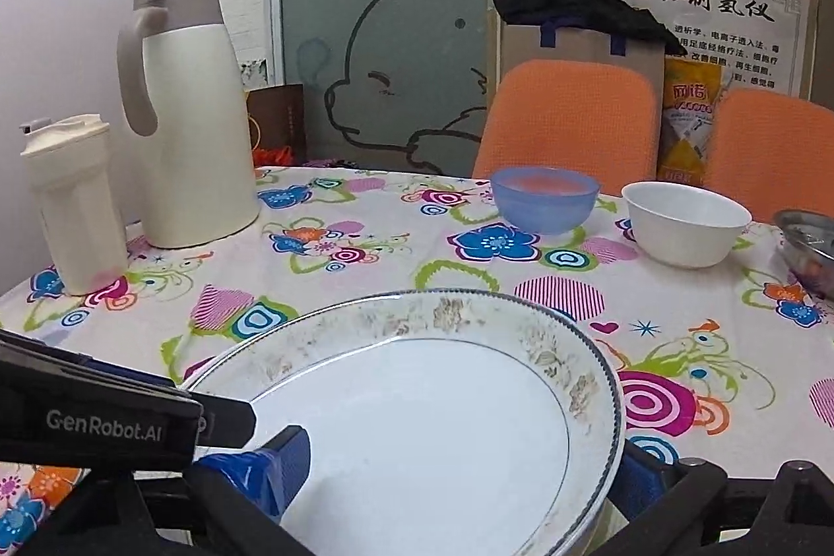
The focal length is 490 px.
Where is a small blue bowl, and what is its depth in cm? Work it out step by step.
Location: (534, 198)
Endpoints: (494, 198), (594, 202)
Size in pixels = √((594 − 494)² + (202 − 198)²) = 100 px
Actual size ≈ 8.6 cm
Depth = focal length × actual size / size in pixels = 490 × 8.6 / 100 = 42.1 cm
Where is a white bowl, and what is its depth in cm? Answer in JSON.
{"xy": [685, 225], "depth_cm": 33.5}
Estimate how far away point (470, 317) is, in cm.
19.0
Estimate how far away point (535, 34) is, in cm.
109.5
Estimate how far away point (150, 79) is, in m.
0.330
